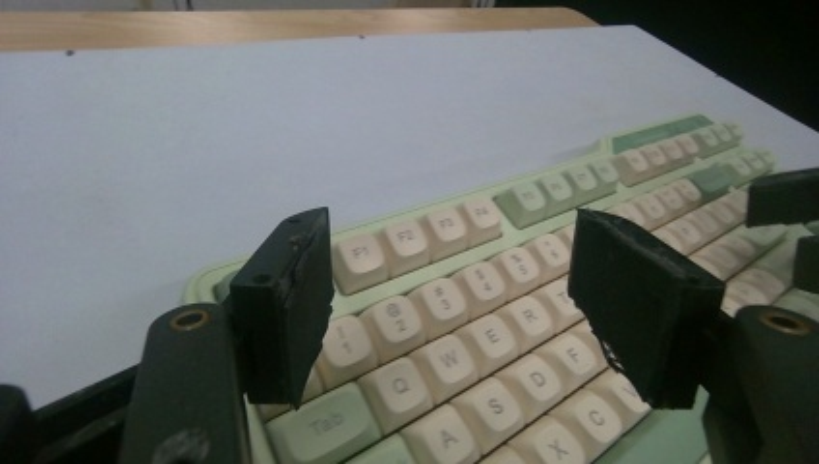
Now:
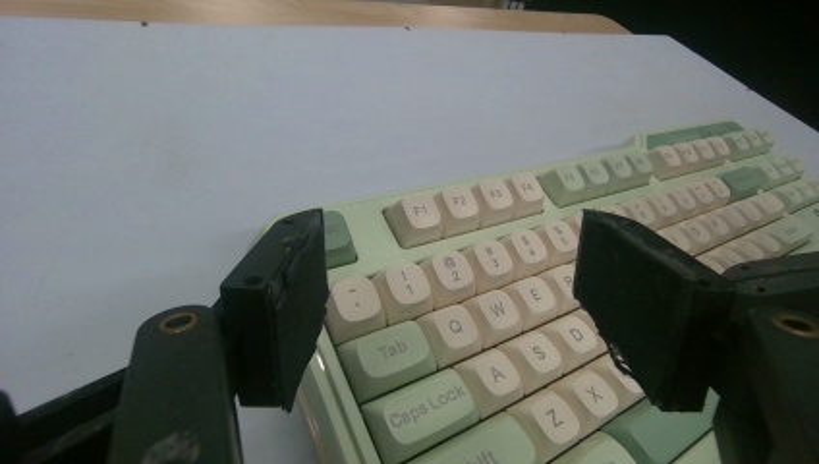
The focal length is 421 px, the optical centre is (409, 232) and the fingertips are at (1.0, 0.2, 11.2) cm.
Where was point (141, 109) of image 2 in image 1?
[63, 151]
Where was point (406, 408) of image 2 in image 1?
out of view
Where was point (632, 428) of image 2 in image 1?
out of view
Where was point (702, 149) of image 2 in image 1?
[669, 150]
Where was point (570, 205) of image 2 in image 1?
[532, 225]
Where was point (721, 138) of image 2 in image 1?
[688, 135]
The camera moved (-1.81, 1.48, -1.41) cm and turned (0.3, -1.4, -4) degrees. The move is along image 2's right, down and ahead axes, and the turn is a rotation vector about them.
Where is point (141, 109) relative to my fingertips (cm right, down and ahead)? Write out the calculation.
Same point in image 1: (63, 151)
Lens distortion: small
Corrected for the turn = (63, 151) rotated by (-0.3, 1.4, 4) degrees = (86, 132)
Disparity in x = 86 - 141 = -55 px
Pixels from centre = 86 - 409 = -323 px
Depth = (focal length * move right - pixels from centre * move ahead) / disparity = (421 * (-1.81) - (-323) * (-1.41)) / (-55) = (-762.01 - 455.43) / (-55) = -1217.44 / (-55) = 22.1 cm
Right of the camera ≈ -14.2 cm
Down from the camera ≈ -6.6 cm
From the fingertips = (right, down, depth) - fingertips = (-14.2, -6.6, 22.1) - (1.0, 0.2, 11.2) = (-15.2, -6.8, 10.9) cm
Would the fingertips close on that exact spot? no
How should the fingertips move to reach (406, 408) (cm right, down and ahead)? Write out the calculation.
Same point in image 1: out of view, so can't triangulate
Estimated depth ≈ 11.8 cm
Right of the camera = (x - centre x) * depth / focal length = (406 - 409) * 11.8 / 421 = -0.1 cm
Down from the camera = (y - centre y) * depth / focal length = (408 - 232) * 11.8 / 421 = 4.9 cm
From the fingertips = (right, down, depth) - fingertips = (-0.1, 4.9, 11.8) - (1.0, 0.2, 11.2) = (-1.1, 4.7, 0.6) cm
Would the fingertips close on that exact spot? no
